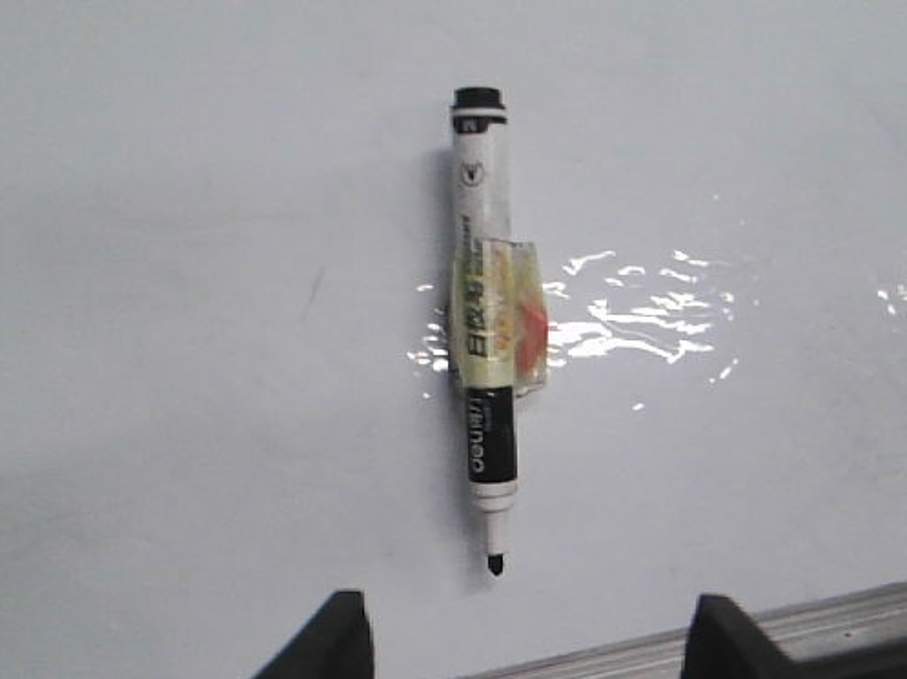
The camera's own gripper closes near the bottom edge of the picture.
teleop check: sideways distance from claw to the whiteboard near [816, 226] in millimeters? Digits only. Positive means right.
Answer: 94
In the direction the gripper is pointing, how far off is the marker in millimeters? Digits only.
Answer: 141
Check whether the marker lies right of the TCP. Yes or no?
Answer: No.
What depth does the camera see the whiteboard at in millimeters? Digits only.
Answer: 286
For the whiteboard, give the up-or-down offset from the gripper's boresight in the wrist image. (Unit: millimeters) Digits only. Count down as positive.
Answer: -23
